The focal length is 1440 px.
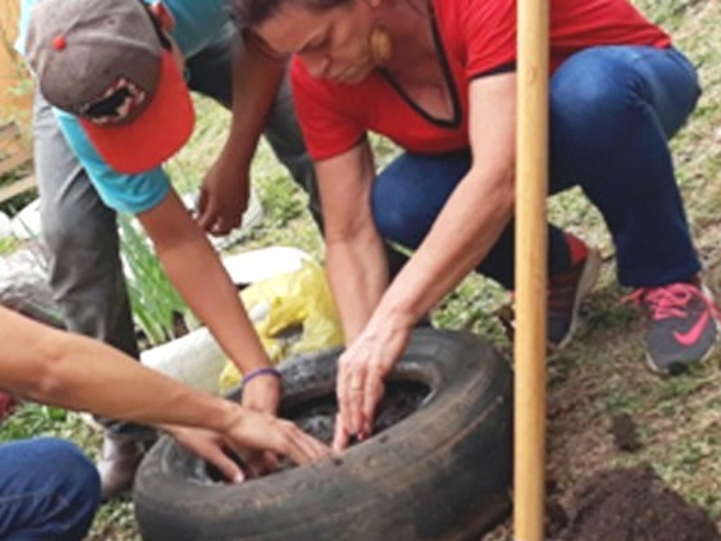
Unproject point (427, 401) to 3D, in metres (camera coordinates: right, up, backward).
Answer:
(0.12, -0.25, -2.76)

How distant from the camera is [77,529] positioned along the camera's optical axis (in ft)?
9.04

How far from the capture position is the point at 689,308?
3132mm

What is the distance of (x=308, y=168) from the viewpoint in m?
3.76

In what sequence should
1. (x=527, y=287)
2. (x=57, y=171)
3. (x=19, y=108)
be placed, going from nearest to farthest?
(x=527, y=287), (x=57, y=171), (x=19, y=108)

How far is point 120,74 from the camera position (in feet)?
8.90

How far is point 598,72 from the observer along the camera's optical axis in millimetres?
2983

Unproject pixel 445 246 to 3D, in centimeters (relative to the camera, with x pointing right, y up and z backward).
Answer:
(16, 5, -279)

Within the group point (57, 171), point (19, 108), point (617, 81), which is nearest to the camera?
point (617, 81)

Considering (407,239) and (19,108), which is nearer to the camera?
(407,239)

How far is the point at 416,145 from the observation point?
3158 millimetres

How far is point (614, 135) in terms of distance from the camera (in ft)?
9.80

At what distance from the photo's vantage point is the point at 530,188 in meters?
2.41

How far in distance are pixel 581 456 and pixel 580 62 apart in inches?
31.5

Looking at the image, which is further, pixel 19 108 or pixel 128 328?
pixel 19 108

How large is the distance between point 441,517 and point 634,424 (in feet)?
1.61

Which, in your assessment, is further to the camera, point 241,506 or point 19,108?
point 19,108

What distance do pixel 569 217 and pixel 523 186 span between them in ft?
6.68

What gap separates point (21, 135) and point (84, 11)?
601cm

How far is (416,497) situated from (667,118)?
106 centimetres

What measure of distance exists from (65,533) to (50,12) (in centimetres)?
101

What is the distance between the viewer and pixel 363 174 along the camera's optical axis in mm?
3229

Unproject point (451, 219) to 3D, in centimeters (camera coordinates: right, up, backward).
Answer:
(17, 10, -278)
